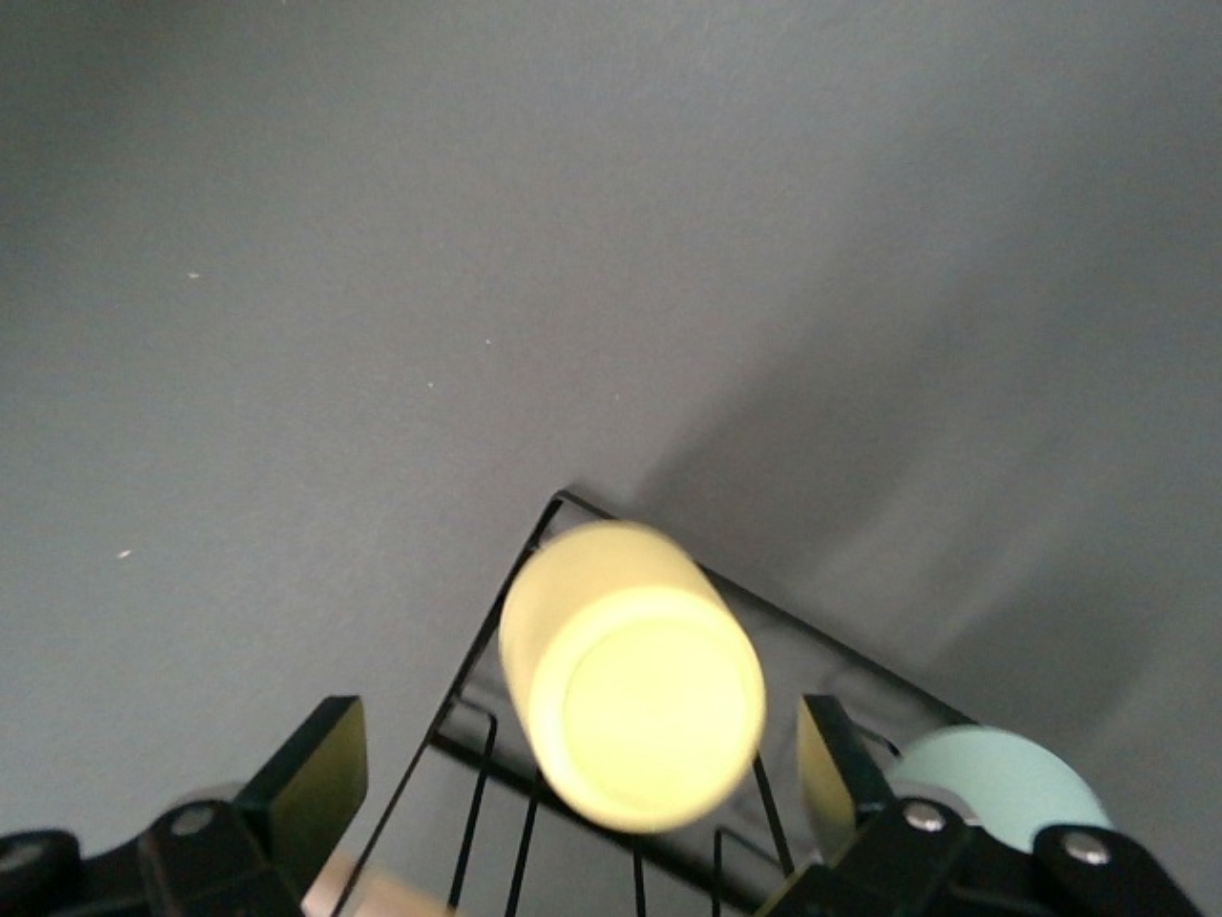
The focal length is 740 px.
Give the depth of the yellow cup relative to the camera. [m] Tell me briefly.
In camera coordinates, the yellow cup has a depth of 0.178 metres.

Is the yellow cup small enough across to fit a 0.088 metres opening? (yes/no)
Yes

